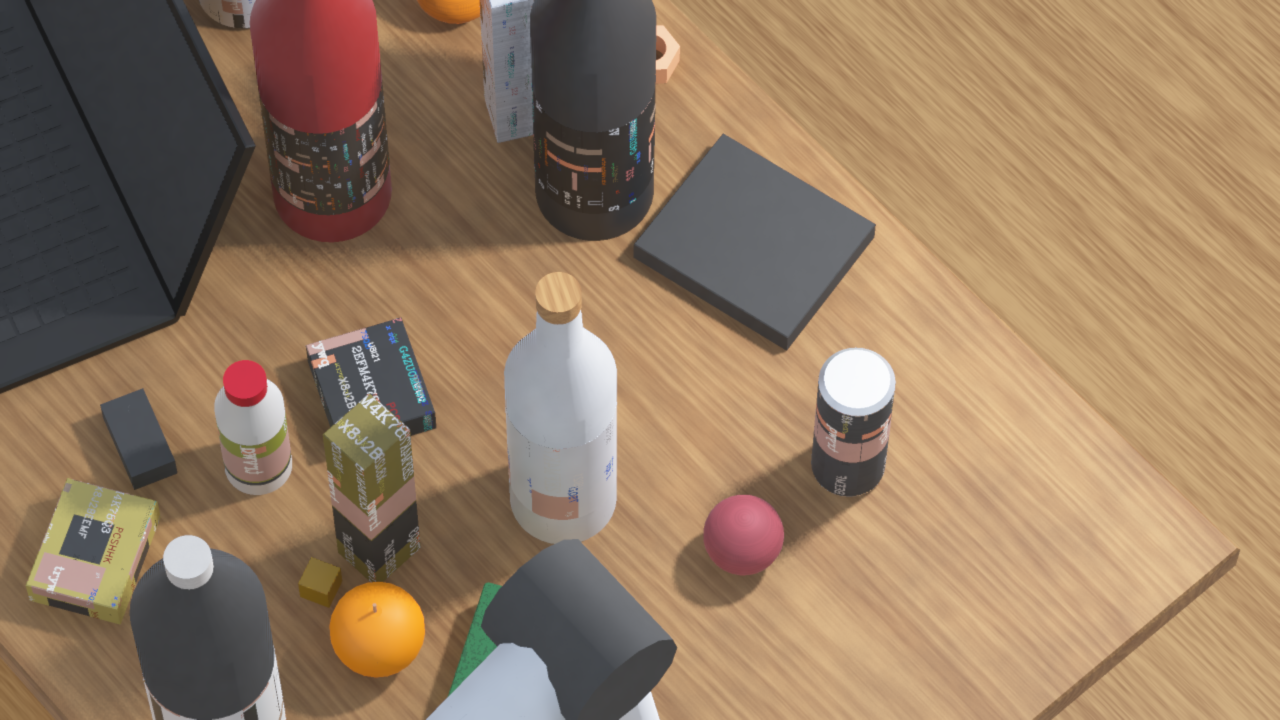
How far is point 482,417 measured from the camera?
312.6 cm

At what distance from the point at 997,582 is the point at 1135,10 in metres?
1.32

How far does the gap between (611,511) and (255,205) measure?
36.6cm

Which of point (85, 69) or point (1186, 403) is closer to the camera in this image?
point (85, 69)

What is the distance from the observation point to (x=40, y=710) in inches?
153.78

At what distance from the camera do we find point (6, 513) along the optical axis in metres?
3.09

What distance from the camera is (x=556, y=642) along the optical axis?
2.44m

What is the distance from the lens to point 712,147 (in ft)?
10.53

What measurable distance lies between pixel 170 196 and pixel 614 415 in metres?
0.39

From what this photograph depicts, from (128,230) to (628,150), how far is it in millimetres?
381

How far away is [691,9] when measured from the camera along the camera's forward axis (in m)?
4.26

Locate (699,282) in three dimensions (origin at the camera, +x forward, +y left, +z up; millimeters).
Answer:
(3155, -43, 56)

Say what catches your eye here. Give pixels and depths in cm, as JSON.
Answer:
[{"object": "can", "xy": [852, 421], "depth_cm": 299.0}, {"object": "box", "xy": [754, 241], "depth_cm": 317.1}]

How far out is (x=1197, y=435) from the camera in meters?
4.04

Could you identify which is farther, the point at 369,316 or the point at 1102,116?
the point at 1102,116

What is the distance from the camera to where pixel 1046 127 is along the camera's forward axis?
4198 millimetres

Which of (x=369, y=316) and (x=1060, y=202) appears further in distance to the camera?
(x=1060, y=202)

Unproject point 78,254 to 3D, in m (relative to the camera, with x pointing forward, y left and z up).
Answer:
(3.172, 0.410, 0.077)
